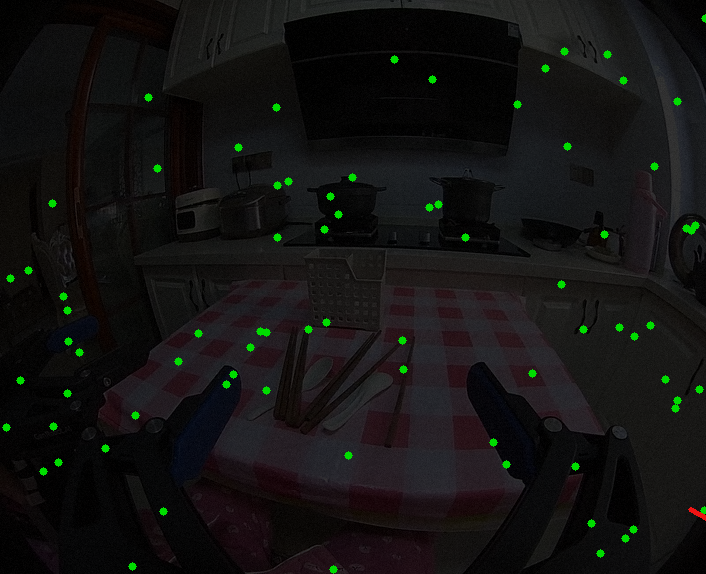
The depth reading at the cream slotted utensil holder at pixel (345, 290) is 51.3 cm.
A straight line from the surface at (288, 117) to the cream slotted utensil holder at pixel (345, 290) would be 115.4 cm long.
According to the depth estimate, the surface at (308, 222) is 129.3 cm from the camera.
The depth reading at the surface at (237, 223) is 102.2 cm.
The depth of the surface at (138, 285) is 113.9 cm.
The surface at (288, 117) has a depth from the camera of 118.4 cm.
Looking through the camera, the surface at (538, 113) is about 92.2 cm away.
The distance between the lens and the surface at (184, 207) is 105.2 cm.
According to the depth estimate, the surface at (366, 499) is 22.3 cm from the camera.
